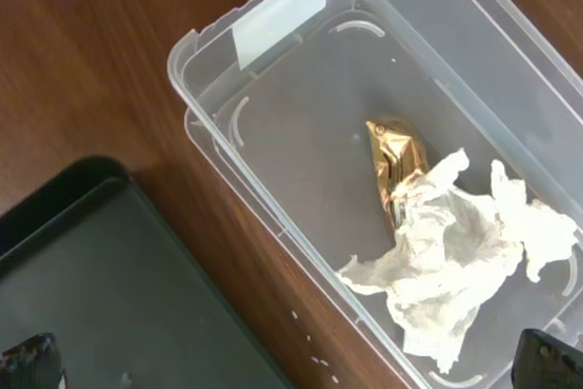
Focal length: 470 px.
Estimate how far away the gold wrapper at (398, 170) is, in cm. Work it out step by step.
Physical size: about 4.0 cm
Edge pixels: (375, 175), (427, 165)
Apparent size = sqrt((427 - 375)^2 + (175 - 165)^2) = 53 px
Distance from the camera = focal length * physical size / apparent size = 470 * 4.0 / 53 = 35.5 cm
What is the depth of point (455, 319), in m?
0.305
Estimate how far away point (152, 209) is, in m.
0.334
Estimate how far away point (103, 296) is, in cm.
33.5
